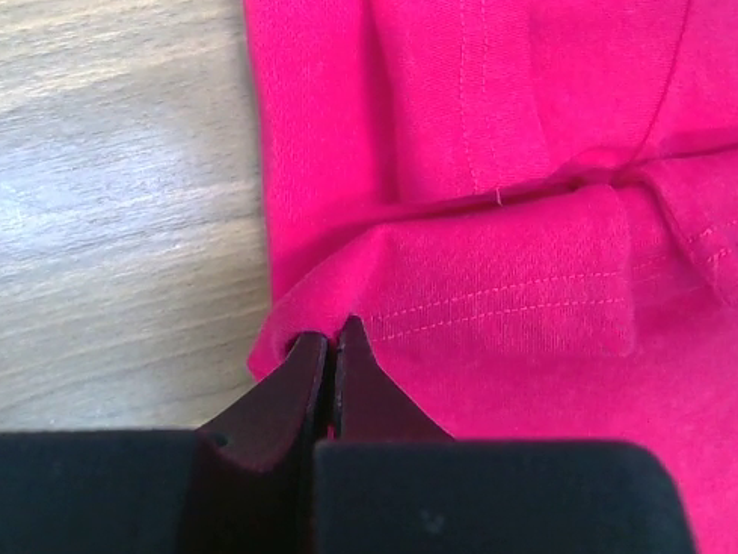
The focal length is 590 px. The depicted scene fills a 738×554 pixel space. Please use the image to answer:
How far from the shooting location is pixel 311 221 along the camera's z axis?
0.160 meters

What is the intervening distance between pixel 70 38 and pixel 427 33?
0.092 metres

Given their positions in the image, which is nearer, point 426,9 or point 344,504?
point 344,504

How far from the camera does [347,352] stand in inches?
4.59

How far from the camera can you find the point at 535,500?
32 millimetres

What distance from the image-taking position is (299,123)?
0.156 m

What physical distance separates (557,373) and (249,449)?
0.415 feet

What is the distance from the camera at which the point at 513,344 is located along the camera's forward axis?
0.532 ft

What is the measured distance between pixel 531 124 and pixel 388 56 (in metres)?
0.042

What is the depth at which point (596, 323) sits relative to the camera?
0.531 ft

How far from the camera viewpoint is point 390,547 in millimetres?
30

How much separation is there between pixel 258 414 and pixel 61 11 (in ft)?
0.405

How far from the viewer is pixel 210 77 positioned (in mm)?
156

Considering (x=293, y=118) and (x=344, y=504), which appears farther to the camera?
(x=293, y=118)

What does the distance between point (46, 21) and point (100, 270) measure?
0.065m

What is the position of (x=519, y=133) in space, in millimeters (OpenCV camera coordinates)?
(40, -38, 156)

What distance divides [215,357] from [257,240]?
3.6 centimetres

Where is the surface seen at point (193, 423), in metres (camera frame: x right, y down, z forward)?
(-0.051, 0.043, 0.173)

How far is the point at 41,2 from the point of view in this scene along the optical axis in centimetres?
14.5

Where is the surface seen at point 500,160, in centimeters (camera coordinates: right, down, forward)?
(3.5, -3.1, 15.5)

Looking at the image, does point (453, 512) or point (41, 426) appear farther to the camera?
point (41, 426)
